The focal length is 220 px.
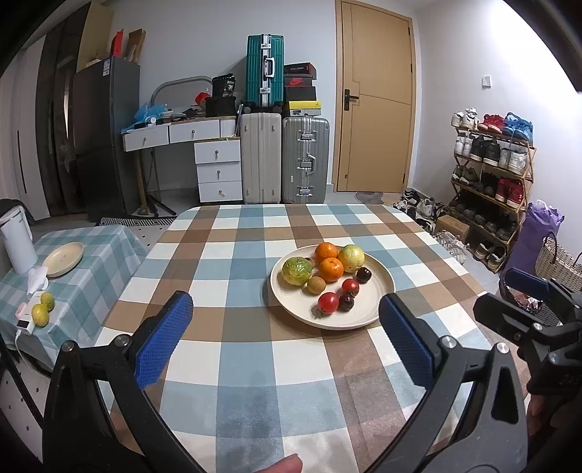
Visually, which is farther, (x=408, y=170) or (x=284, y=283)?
(x=408, y=170)

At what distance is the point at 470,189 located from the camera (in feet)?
4.327

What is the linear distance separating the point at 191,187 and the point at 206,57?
4.945 feet

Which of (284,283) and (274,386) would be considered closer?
(274,386)

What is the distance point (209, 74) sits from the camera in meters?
1.857

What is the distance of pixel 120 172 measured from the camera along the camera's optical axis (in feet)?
5.414

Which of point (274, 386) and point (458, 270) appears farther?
point (458, 270)

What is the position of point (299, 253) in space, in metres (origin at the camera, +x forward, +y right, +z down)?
(0.468, 0.030, 0.051)

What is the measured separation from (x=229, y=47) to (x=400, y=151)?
2.395m

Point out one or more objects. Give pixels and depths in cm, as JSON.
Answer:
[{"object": "cream plate", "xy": [369, 300], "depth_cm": 35.9}, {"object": "checked tablecloth", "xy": [254, 364], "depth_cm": 25.4}, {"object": "pale yellow fruit", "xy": [352, 258], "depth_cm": 41.1}, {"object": "green-yellow fruit", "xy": [297, 270], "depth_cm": 37.5}, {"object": "low side table", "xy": [108, 247], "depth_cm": 68.9}, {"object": "brown fruit", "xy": [315, 285], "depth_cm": 37.3}]

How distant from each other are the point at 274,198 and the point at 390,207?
4.641 feet

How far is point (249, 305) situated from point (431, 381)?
340mm

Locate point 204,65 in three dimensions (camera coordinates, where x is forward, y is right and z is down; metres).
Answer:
(1.804, -0.860, -1.734)

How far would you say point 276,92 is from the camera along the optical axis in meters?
1.870

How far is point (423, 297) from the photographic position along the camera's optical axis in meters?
0.360

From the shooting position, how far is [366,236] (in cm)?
58.2

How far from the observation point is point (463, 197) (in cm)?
151.7

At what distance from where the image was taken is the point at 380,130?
2.372 meters
